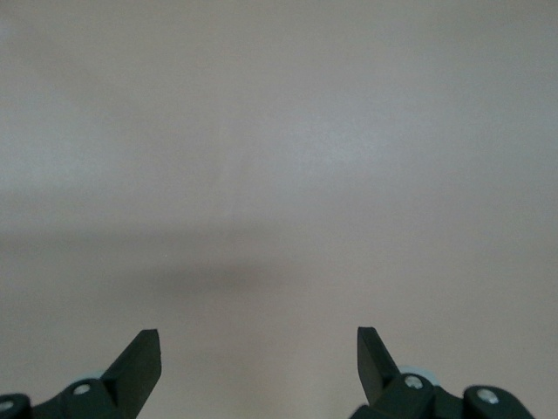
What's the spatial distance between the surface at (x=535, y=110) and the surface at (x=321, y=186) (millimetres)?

410

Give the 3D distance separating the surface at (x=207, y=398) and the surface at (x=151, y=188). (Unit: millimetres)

431

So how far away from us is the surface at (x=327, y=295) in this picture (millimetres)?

646

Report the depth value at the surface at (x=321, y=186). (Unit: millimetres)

626

